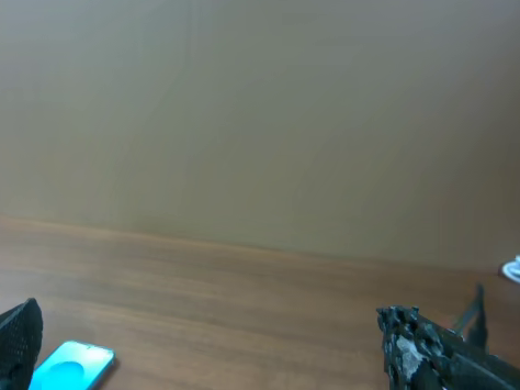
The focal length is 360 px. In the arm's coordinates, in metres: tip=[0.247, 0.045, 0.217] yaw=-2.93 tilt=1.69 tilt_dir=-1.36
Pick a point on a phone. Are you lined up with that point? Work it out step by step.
Phone: pixel (75, 368)
Going straight down, the gripper lands: below the picture
Offset right in the picture ≈ -0.139 m
Offset up in the picture ≈ 0.208 m
Picture right, in the arm's axes = (cos(yaw), sin(yaw)) = (cos(-2.93), sin(-2.93)) = (-0.978, -0.210)
Picture up, in the arm's axes = (-sin(yaw), cos(yaw)) = (0.210, -0.978)
Move = offset right × picture right + offset up × picture up = -0.139 × (-0.978, -0.210) + 0.208 × (0.210, -0.978) = (0.180, -0.174) m
Target = tip + move = (0.247, 0.045) + (0.180, -0.174) = (0.427, -0.129) m
Distance to move = √(0.180² + (-0.174)²) = 0.250 m
Lined up (within 0.02 m)? 0.250 ≥ 0.02, so no
